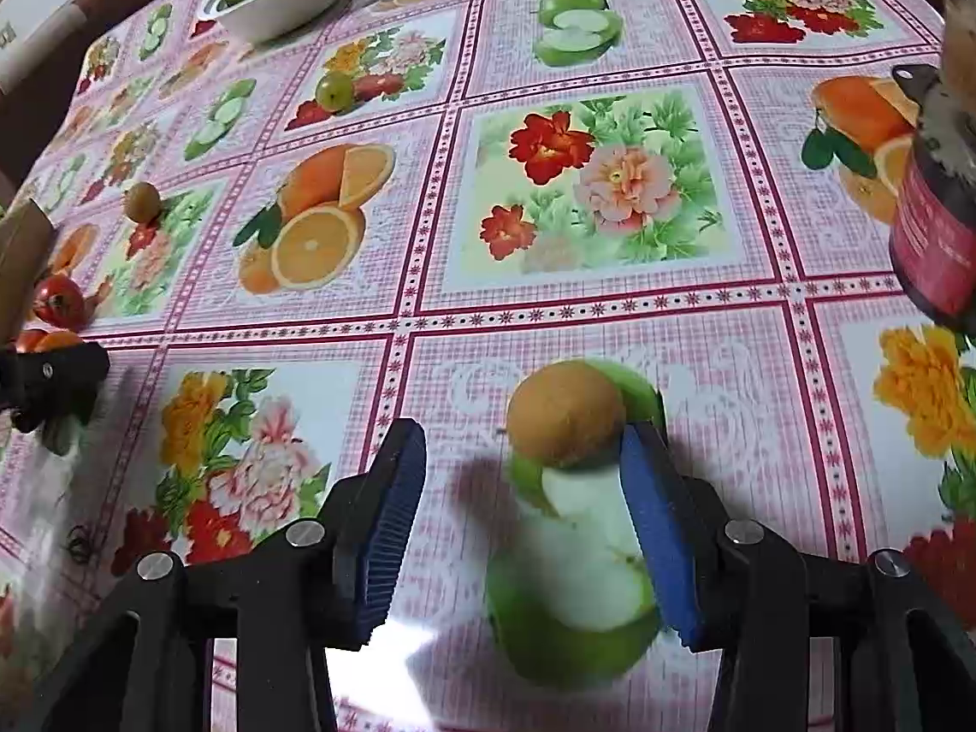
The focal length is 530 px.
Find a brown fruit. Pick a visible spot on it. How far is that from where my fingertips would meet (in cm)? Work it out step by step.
Where the fingertips would meet: at (521, 442), depth: about 12.9 cm
Brown fruit: at (567, 412), depth: about 11.9 cm
Ahead = object depth - fingertip depth = 11.9 - 12.9 = -1.0 cm
Right of the fingertips: about 1.1 cm
Down from the fingertips: about -1.0 cm
Straight-line distance = sqrt(ahead^2 + right^2 + down^2) = sqrt((-1.0)^2 + 1.1^2 + (-1.0)^2) = 1.8 cm
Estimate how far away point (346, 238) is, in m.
0.20
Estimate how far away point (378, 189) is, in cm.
21.6
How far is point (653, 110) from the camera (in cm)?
20.2
